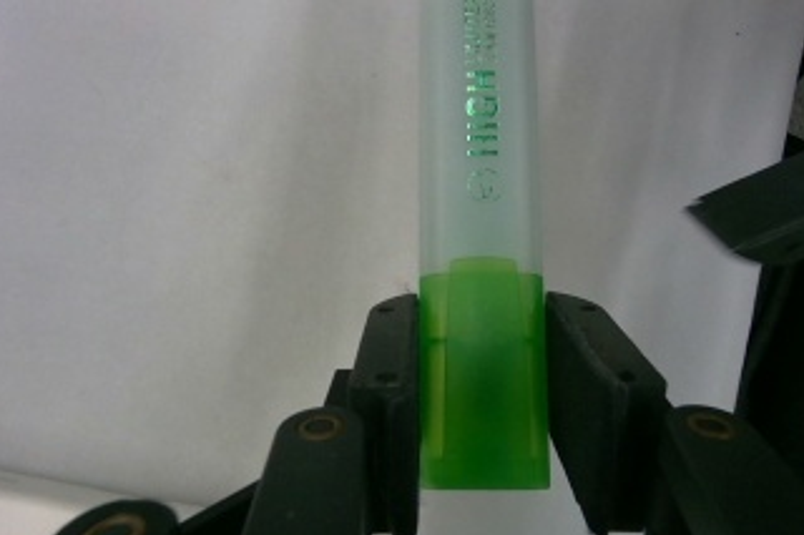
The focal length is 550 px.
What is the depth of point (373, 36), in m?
0.19
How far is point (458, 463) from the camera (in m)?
0.08
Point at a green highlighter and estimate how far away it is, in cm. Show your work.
Pixel: (483, 285)
Opposite edges: (422, 246), (538, 243)
Size in pixels = √((538 - 422)² + (246 - 243)²) = 116 px
Real size ≈ 1.9 cm
Depth = focal length × real size / size in pixels = 550 × 1.9 / 116 = 9.0 cm
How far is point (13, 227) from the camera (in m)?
0.16
